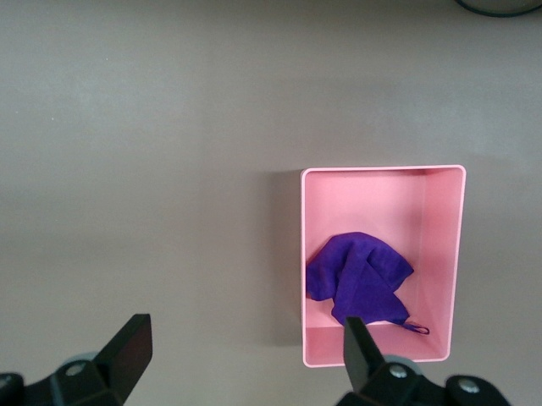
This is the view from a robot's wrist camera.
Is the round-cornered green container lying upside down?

No, it's pink and upright.

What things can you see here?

A pink bin, a purple cloth, black gripper fingers, and part of a dark-rimmed object.

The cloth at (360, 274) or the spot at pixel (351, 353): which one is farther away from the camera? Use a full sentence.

In this photo, of the cloth at (360, 274) and the spot at pixel (351, 353), the more distant one is the cloth at (360, 274).

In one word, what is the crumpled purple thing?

Cloth

